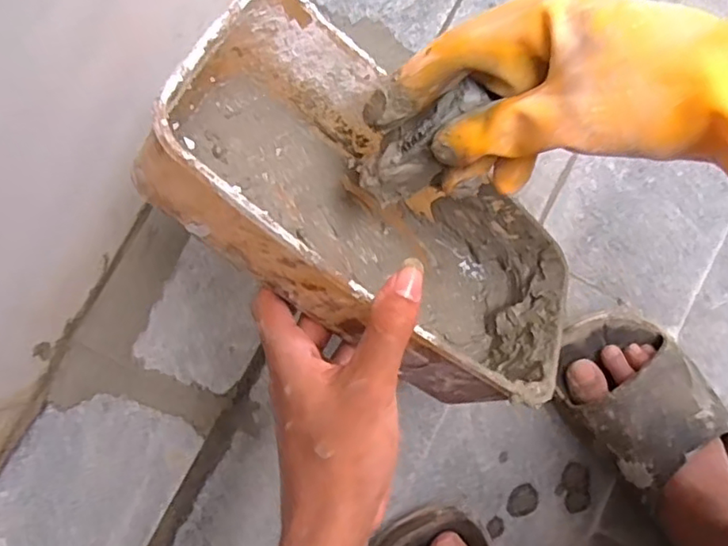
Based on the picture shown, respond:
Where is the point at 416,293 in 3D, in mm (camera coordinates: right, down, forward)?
(24, 9, 280)

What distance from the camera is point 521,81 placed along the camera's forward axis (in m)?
0.266

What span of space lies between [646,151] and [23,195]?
0.269 meters

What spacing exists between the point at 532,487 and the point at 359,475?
277 mm

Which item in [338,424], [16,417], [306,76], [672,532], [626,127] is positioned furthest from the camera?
[672,532]

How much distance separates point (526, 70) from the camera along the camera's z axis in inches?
10.36

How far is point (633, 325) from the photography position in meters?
0.476

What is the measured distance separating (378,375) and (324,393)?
2.7 cm

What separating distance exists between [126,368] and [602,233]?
39.0cm

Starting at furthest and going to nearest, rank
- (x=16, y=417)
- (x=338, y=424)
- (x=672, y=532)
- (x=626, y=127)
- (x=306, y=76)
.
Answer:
(x=672, y=532) > (x=16, y=417) > (x=306, y=76) > (x=338, y=424) > (x=626, y=127)

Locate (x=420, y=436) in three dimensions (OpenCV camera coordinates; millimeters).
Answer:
(44, 128, 480)

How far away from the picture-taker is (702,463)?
1.486 feet

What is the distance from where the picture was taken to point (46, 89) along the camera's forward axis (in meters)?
0.240

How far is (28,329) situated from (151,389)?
0.354ft

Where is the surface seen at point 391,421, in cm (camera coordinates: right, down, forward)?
(1.2, 6.6, 27.3)

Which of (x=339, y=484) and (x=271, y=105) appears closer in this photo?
(x=339, y=484)

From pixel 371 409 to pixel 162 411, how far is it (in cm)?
23.6

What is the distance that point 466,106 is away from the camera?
0.932ft

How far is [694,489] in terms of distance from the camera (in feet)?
1.419

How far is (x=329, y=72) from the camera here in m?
0.329

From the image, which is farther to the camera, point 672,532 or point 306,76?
point 672,532

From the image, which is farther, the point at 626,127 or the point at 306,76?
the point at 306,76

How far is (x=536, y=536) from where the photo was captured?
48.7cm
